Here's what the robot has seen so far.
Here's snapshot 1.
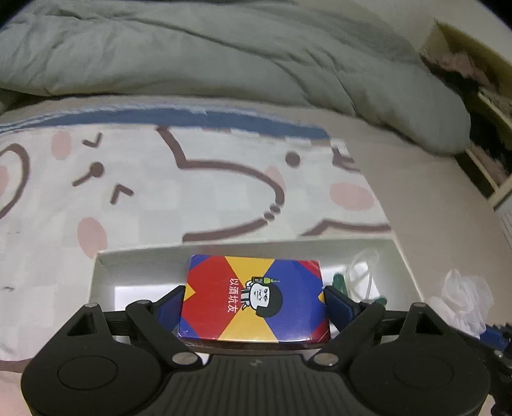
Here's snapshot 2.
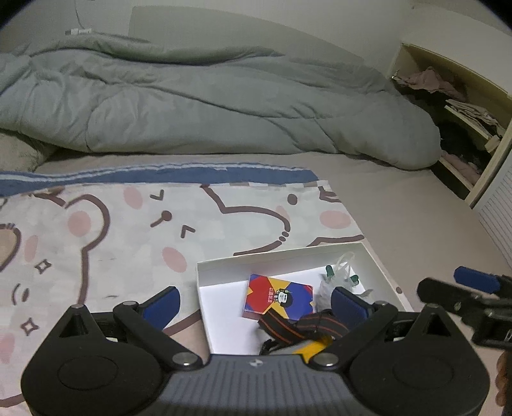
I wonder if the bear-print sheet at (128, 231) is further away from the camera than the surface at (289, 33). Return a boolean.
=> False
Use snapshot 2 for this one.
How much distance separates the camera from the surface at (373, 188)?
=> 25.5 inches
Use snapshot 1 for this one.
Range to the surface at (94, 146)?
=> 8.3 inches
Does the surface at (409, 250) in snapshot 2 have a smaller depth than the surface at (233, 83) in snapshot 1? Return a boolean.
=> False
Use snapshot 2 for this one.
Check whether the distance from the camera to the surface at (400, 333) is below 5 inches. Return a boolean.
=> True
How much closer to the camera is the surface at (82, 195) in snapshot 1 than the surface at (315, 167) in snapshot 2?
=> 17.3 inches
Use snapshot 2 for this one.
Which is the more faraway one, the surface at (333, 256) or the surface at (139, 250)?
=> The surface at (333, 256)
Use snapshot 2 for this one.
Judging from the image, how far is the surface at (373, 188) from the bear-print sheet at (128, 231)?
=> 25.6 inches
